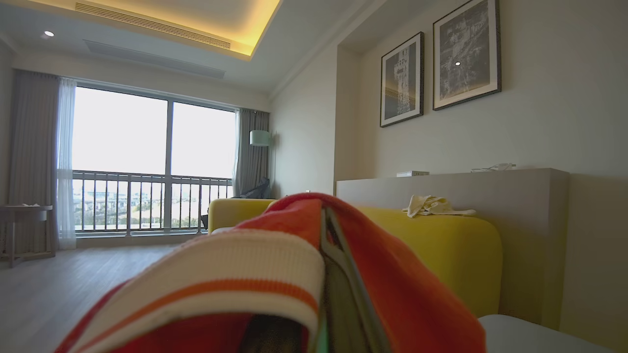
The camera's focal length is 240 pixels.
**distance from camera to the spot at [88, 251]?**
245.8 centimeters.

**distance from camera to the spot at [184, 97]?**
302.8 centimeters.

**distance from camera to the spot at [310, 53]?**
245.9 centimeters.

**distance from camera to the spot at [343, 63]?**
215.2 centimeters.

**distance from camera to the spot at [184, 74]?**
302.0 centimeters.

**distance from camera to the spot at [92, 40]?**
239.4 centimeters.

